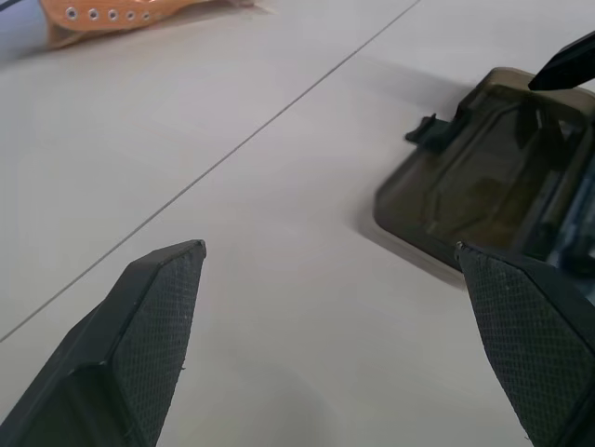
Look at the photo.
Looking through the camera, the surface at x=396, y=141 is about 25.0 centimetres away.
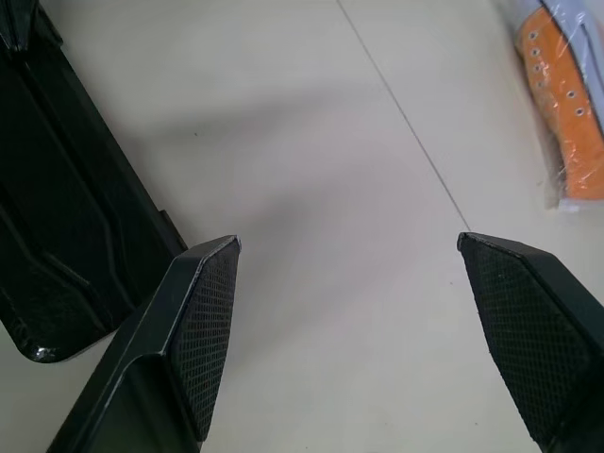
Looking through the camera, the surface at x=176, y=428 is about 6.5 centimetres away.
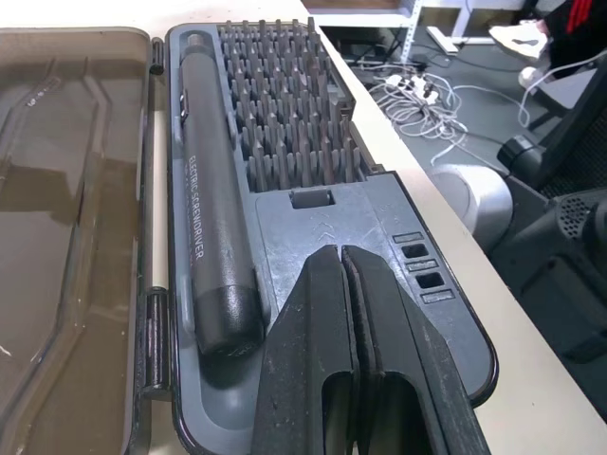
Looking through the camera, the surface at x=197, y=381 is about 8.8 centimetres away.
